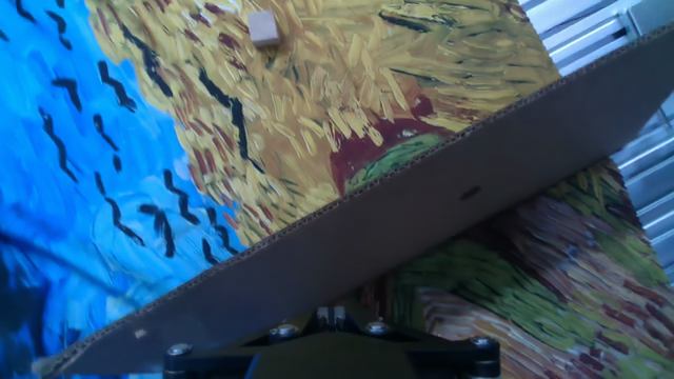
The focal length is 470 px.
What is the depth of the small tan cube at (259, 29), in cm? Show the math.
True span ≈ 3.0 cm
Edge pixels: (249, 32), (276, 26)
Span in the image = √((276 − 249)² + (32 − 26)²) = 28 px
Distance from the camera = focal length × true span ÷ span in the image = 470 × 3.0 ÷ 28 = 50.4 cm
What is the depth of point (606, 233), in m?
0.579
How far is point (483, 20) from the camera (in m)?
0.564
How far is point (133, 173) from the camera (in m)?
0.563
